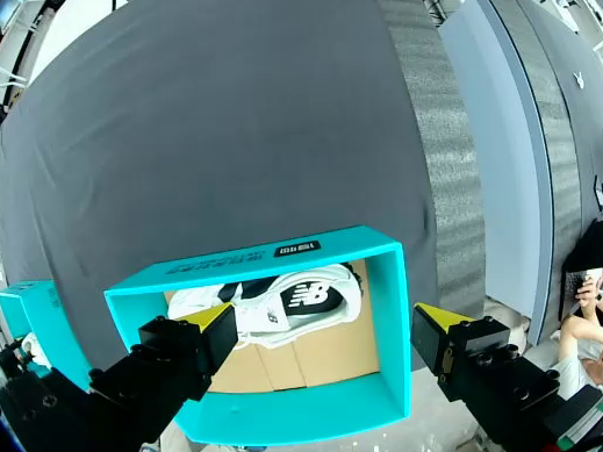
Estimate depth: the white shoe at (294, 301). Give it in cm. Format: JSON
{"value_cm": 33.0}
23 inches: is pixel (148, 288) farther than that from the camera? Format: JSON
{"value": false}
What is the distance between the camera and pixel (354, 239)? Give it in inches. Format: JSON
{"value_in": 11.3}
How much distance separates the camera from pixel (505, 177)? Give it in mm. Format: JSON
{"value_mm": 563}
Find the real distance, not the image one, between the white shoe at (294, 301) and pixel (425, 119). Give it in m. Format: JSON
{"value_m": 0.365}
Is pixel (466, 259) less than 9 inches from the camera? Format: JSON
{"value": false}
